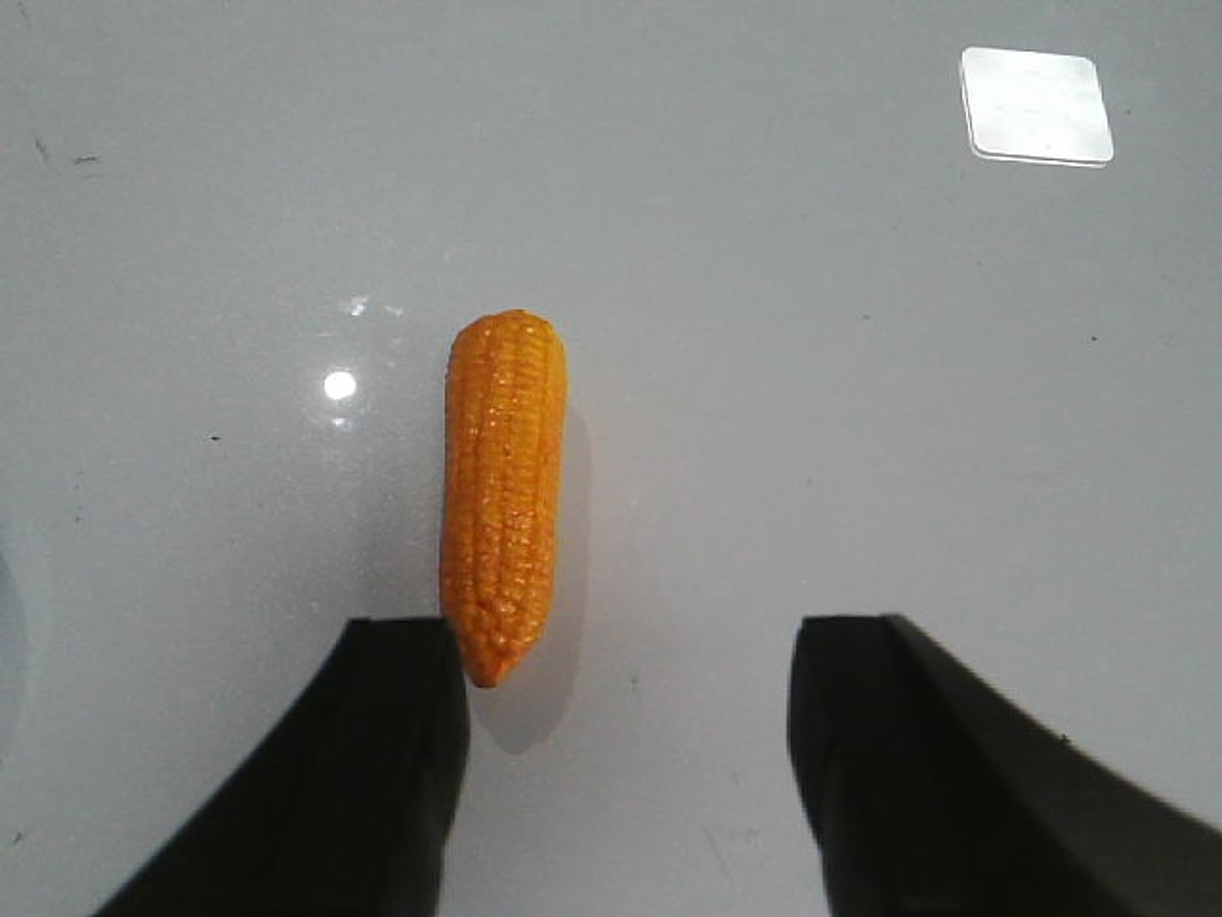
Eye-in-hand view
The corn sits 335 millimetres from the camera.
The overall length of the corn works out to 133 millimetres.
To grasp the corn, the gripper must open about 38 millimetres.
